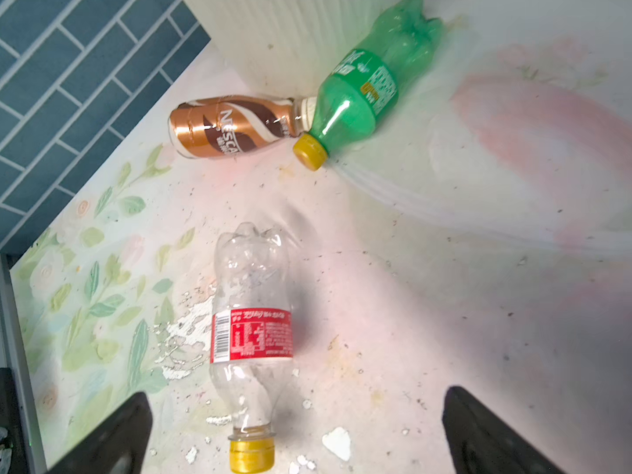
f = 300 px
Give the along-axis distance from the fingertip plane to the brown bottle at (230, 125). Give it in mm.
257 millimetres

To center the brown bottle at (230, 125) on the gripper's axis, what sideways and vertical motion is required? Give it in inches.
2.4 inches to the left, then 1.8 inches up

